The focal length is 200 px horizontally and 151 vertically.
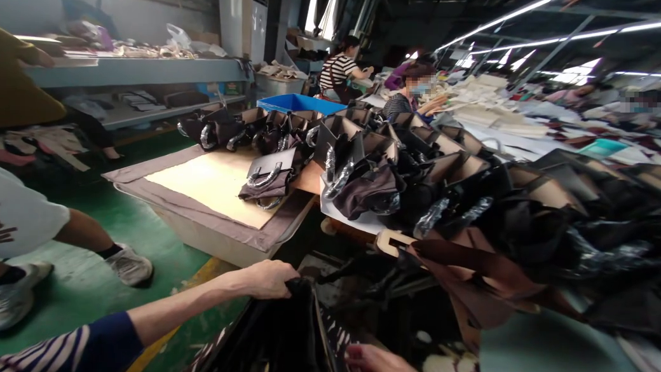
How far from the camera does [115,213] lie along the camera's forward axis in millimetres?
1006

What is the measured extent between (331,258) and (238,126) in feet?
3.212

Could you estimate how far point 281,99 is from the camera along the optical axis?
4.680 ft

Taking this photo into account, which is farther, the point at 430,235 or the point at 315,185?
the point at 315,185

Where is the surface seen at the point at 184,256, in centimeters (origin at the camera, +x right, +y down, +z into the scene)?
(-73.7, 48.0, 87.0)

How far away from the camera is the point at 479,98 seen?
232.7 centimetres

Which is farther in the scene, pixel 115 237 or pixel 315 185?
pixel 115 237

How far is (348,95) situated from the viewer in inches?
91.49

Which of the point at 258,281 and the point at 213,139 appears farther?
the point at 213,139

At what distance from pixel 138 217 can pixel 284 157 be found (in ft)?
3.787

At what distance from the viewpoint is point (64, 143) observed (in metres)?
0.744

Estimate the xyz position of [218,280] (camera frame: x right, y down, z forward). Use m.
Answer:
(-0.141, 0.161, 0.227)

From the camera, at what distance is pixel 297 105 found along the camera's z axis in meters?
1.567

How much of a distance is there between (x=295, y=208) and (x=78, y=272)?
3.557 feet

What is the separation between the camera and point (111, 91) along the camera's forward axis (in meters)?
1.395

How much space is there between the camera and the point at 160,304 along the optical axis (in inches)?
7.23

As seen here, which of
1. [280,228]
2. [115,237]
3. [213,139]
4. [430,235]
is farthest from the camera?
[115,237]

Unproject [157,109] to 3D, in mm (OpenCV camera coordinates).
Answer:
(-1658, -991, 1596)

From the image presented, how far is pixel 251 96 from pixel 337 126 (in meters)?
2.669

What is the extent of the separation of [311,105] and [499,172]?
146.2 cm

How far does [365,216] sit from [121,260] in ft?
3.417

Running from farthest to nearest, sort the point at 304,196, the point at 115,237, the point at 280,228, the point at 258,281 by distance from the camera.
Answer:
1. the point at 115,237
2. the point at 304,196
3. the point at 280,228
4. the point at 258,281

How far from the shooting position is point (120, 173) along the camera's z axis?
1.645ft
